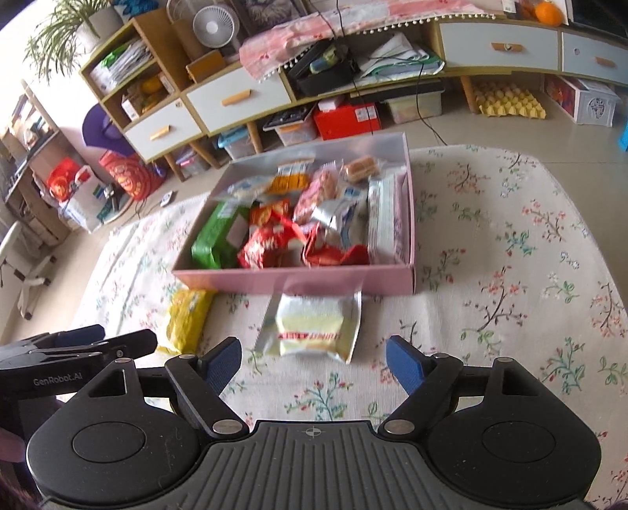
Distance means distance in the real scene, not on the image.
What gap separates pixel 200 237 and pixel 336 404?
0.227m

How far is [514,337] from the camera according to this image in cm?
19.0

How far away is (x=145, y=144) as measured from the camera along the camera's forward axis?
3.509 feet

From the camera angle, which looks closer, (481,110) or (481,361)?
(481,361)

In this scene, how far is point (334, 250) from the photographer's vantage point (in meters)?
0.250

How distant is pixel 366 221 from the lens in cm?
29.1

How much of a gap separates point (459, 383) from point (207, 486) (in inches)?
2.94

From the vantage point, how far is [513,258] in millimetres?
227

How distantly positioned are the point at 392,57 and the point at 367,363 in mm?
959

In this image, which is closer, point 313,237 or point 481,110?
point 313,237

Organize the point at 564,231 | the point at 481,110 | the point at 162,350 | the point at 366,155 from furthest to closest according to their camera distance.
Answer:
the point at 481,110 → the point at 366,155 → the point at 162,350 → the point at 564,231

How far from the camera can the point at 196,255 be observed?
30.9 centimetres

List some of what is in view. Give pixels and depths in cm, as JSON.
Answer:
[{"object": "pale snack pack", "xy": [316, 328], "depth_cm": 24.3}, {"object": "flowered cloth", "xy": [510, 255], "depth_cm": 22.9}]

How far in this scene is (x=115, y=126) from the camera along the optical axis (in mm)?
1012

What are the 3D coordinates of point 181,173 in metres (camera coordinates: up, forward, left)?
(0.473, 1.265, 0.647)

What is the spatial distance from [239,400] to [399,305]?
0.166m

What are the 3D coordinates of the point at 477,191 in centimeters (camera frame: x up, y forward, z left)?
(8.9, 28.4, -18.2)

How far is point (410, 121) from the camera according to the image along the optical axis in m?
0.946
